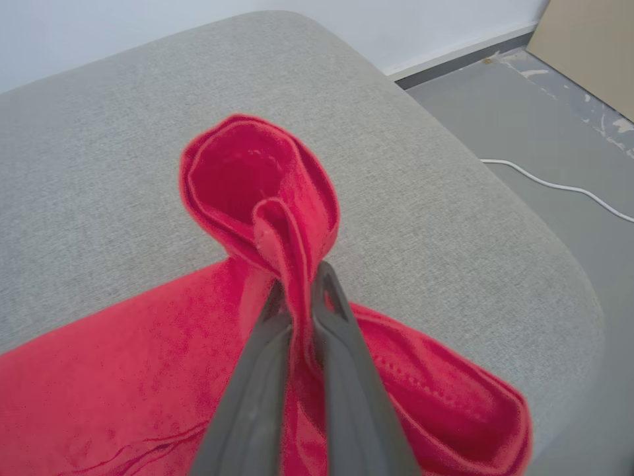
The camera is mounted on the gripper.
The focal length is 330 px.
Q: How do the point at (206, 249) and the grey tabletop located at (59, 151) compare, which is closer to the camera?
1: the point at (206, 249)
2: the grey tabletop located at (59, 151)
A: 1
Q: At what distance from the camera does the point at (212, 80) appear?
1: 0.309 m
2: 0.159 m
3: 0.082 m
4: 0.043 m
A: 1
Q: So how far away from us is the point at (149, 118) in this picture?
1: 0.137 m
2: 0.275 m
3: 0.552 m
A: 2
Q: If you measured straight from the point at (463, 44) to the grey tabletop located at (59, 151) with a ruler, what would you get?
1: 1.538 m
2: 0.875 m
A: 2
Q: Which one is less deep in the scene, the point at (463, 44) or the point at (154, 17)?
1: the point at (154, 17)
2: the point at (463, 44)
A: 1
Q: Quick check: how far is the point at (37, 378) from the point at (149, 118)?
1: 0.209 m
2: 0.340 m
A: 1
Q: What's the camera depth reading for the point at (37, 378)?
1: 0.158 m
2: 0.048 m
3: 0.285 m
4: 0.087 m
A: 1
